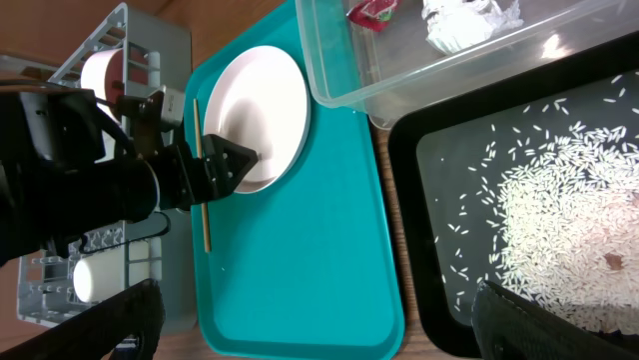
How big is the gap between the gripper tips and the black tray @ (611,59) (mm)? I'd put it at 242 millimetres.
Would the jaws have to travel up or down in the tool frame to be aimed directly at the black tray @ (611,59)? Move the gripper up.
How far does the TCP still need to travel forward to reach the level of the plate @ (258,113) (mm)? Around 347 millimetres to go.
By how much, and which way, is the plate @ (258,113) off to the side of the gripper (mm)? Roughly 79 millimetres left for the plate @ (258,113).
